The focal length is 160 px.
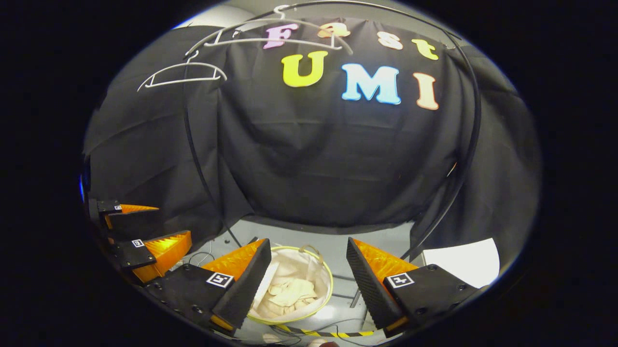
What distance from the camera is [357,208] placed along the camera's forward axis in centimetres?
109.2

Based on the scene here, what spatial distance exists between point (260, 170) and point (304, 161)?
12.97 inches

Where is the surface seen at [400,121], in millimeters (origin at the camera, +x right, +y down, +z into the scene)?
(551, -386, 772)

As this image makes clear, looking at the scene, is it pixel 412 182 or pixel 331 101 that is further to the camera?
pixel 412 182

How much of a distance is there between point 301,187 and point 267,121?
0.557m

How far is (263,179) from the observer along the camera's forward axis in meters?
1.077

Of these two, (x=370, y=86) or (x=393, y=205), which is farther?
(x=393, y=205)

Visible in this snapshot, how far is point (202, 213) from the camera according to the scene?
3.396 ft

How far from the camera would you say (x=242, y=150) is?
979 millimetres

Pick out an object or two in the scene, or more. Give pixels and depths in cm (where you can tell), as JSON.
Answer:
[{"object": "cream garment", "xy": [289, 294]}, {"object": "floor", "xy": [333, 241], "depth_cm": 110.5}, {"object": "black curved rail pole", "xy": [195, 159], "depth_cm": 51.7}, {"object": "white panel", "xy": [463, 260]}, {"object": "round laundry hamper", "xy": [330, 282]}]

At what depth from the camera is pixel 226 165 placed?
41.80 inches

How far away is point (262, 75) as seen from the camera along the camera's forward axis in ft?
2.540

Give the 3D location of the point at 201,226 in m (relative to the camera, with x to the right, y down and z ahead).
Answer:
(-0.946, 0.487, 1.031)

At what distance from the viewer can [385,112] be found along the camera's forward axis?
0.768 metres

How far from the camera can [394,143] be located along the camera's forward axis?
0.842 m

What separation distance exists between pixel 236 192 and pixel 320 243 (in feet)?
2.694

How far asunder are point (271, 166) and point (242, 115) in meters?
0.457

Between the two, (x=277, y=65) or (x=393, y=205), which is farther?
(x=393, y=205)
